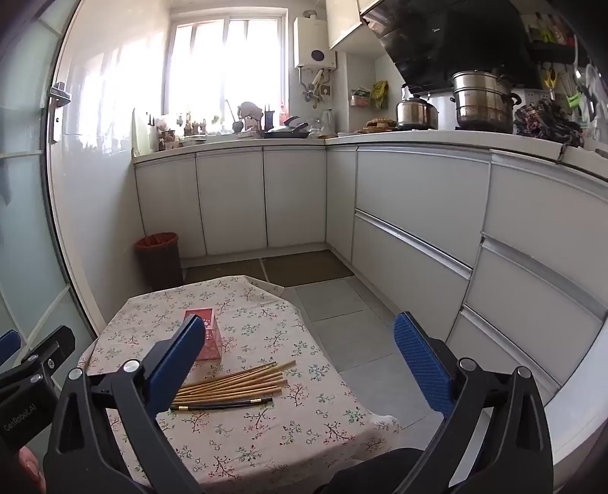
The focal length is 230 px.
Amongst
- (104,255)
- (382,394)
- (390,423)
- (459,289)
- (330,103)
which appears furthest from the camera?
(330,103)

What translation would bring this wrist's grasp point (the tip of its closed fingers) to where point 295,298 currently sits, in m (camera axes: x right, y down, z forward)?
(-0.025, 0.202, 1.030)

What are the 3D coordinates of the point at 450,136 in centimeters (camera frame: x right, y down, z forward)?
(42.0, -32.2, 49.9)

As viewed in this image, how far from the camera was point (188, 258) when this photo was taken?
4.655 ft

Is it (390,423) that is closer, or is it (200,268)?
(390,423)

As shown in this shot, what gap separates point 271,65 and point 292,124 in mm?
779

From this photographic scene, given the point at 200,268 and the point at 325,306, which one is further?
the point at 200,268

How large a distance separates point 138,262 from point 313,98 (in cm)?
181.9

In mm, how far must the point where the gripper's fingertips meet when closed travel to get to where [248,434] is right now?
346

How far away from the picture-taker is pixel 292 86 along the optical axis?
1626mm

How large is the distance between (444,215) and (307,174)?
0.975 metres

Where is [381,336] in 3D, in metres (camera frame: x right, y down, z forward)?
(0.333, 0.351, 0.878)

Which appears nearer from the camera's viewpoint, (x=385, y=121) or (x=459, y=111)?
(x=459, y=111)

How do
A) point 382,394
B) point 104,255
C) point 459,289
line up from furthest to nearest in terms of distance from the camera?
point 104,255, point 382,394, point 459,289

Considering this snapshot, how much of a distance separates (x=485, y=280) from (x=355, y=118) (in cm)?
154.4

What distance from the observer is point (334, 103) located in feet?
5.566

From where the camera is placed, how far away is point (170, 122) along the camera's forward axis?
1483mm

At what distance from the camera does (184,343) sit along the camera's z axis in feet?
0.285

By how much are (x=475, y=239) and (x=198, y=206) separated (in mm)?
1372

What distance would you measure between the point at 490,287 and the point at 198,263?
1.541 meters

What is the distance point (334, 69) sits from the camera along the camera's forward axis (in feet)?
5.060

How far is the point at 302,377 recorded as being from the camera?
438 mm

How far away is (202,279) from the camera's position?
1.321 metres

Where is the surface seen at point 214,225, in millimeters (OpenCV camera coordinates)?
(-533, -157, 1382)

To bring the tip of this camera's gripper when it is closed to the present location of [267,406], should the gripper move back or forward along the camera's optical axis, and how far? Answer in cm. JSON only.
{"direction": "forward", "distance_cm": 24.2}

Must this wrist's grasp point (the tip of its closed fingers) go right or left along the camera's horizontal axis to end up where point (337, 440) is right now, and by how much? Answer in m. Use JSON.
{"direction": "right", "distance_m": 0.062}

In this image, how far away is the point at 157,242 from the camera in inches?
48.27
